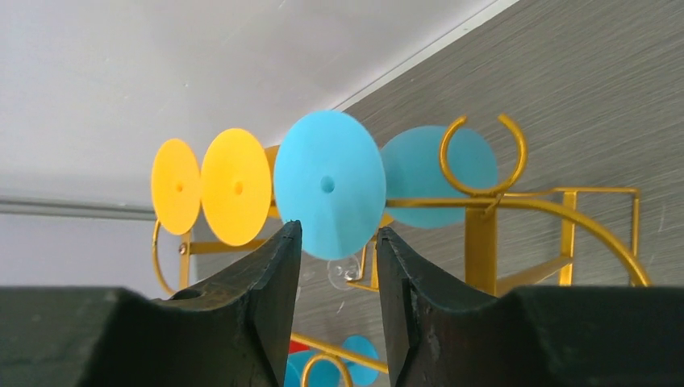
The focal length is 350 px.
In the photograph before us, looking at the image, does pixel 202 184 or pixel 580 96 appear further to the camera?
pixel 580 96

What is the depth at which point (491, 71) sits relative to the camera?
18.68 inches

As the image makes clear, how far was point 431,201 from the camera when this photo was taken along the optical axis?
5.91 inches

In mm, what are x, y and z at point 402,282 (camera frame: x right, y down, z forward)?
(14, 22, 87)

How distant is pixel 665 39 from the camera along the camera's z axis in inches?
14.45

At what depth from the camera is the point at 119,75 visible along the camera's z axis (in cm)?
46.9

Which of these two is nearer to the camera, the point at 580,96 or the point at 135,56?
the point at 580,96

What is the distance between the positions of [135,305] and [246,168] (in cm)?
18.7

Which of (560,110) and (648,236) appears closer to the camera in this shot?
(648,236)

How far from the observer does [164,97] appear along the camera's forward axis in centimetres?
53.2

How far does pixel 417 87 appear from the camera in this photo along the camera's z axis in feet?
1.781

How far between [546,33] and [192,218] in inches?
18.40

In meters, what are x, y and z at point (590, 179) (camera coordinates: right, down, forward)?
(0.280, -0.017, 0.393)

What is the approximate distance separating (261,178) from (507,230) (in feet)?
1.144

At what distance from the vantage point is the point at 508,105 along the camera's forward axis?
17.96 inches

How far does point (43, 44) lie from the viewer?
40.2 cm

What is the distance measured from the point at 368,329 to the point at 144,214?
26.02 inches
